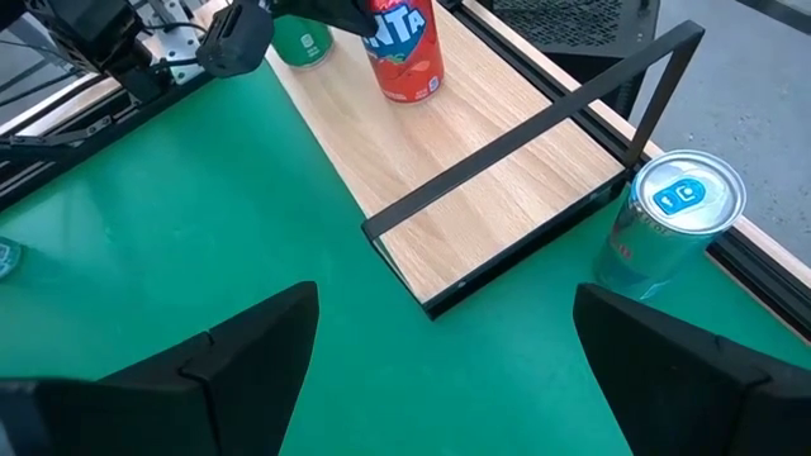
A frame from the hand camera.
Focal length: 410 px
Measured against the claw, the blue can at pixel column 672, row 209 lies right.
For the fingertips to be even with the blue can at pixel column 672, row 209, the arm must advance 11.4 centimetres.
